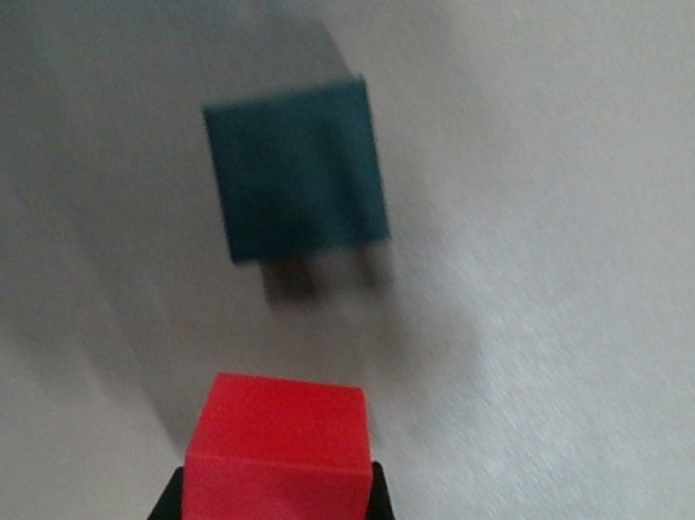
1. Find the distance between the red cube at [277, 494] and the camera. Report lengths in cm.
roughly 11.8 centimeters
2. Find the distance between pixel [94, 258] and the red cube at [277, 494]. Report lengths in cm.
roughly 8.9 centimeters
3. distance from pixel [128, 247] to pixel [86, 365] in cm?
roughly 3.7 centimeters
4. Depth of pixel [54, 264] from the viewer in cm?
roughly 17.0 centimeters
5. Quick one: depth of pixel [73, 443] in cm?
roughly 17.7 centimeters
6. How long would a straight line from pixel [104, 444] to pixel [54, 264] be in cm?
roughly 5.4 centimeters
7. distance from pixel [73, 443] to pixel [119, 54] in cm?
roughly 11.0 centimeters
